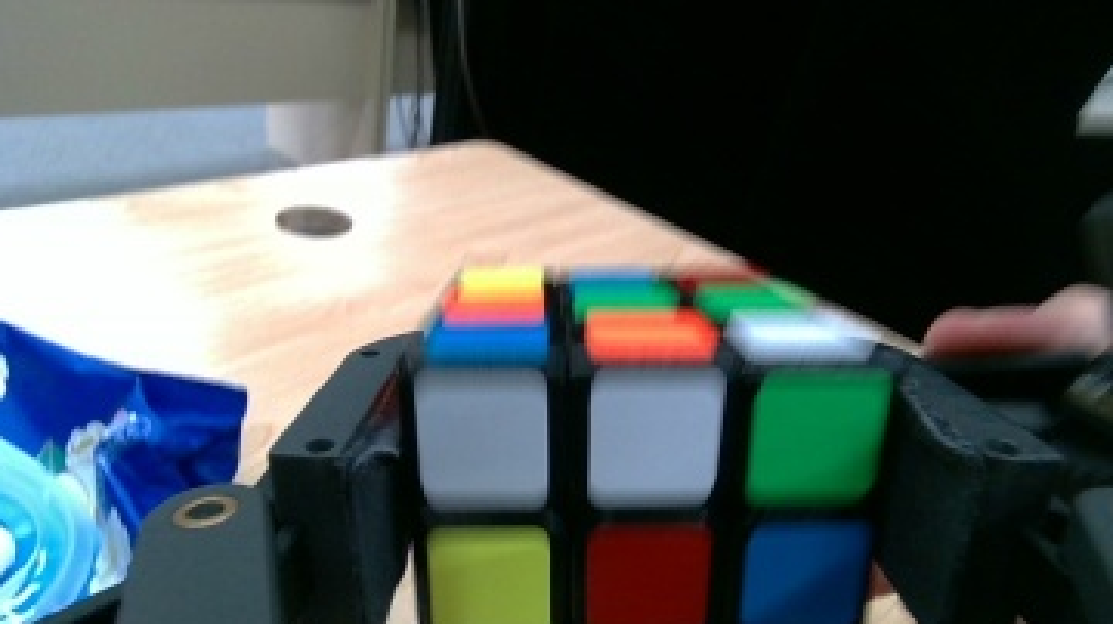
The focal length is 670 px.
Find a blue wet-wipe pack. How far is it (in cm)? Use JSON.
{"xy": [57, 440], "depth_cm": 21.7}
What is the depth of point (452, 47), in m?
1.394
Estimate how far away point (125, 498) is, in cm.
18.9
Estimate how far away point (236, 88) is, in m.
1.519
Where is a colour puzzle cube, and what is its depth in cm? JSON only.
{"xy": [644, 409], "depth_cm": 9.1}
